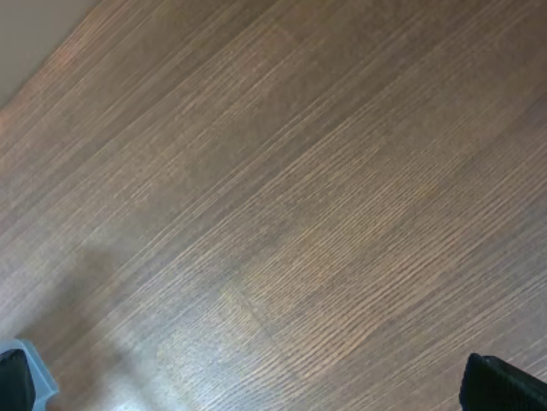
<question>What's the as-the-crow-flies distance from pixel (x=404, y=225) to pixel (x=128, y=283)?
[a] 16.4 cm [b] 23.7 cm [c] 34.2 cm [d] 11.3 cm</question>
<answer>b</answer>
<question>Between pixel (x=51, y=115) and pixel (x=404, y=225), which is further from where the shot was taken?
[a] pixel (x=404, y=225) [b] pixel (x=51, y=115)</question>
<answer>b</answer>
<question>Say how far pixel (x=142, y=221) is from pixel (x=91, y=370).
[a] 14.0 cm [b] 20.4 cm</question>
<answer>a</answer>
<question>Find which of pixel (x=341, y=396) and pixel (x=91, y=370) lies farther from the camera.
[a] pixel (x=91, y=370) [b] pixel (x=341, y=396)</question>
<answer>a</answer>
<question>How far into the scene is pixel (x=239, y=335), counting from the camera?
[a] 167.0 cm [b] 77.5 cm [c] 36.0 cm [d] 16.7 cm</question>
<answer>c</answer>
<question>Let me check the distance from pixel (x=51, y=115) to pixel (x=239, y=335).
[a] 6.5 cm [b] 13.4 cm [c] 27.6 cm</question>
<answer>c</answer>
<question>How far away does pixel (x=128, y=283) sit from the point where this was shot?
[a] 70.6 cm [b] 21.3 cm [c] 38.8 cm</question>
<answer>c</answer>
